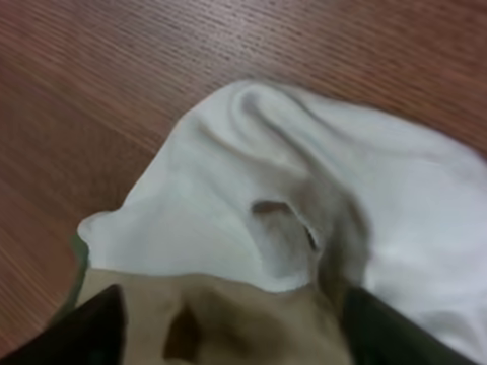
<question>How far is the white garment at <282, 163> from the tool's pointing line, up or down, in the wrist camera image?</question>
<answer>0.026 m up</answer>
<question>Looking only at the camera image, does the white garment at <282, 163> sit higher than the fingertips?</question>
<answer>yes</answer>
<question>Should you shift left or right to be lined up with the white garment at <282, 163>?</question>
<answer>right</answer>
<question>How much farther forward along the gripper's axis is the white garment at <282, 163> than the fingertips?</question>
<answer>0.044 m</answer>
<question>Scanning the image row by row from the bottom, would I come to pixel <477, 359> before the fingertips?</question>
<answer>yes</answer>
